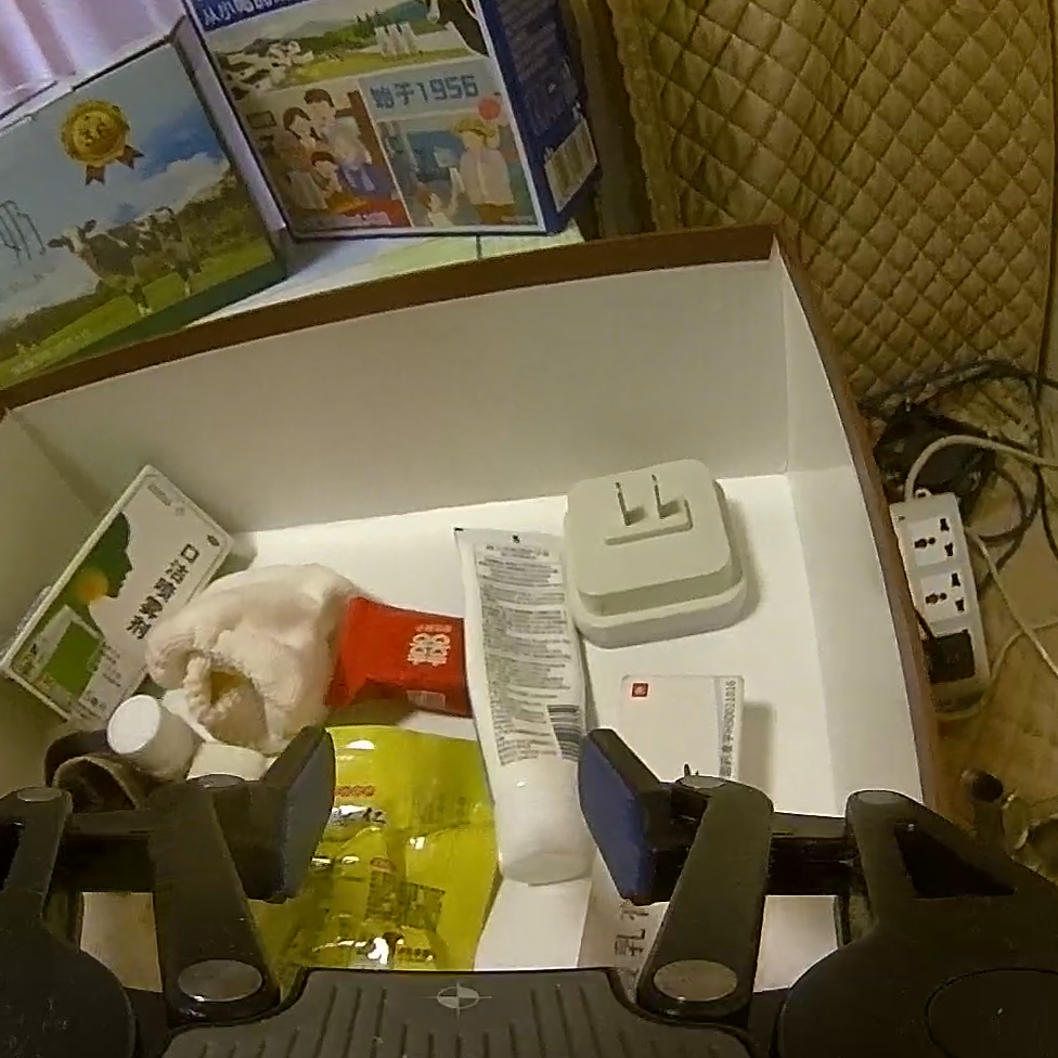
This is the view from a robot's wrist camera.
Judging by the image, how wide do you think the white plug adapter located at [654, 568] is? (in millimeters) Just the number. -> 59
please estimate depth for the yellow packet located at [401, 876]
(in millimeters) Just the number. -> 243
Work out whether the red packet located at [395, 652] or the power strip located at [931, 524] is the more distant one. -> power strip
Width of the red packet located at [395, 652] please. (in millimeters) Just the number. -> 46
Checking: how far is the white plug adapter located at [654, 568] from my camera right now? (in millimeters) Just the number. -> 275
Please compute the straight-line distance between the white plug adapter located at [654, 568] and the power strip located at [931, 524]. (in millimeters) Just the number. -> 397
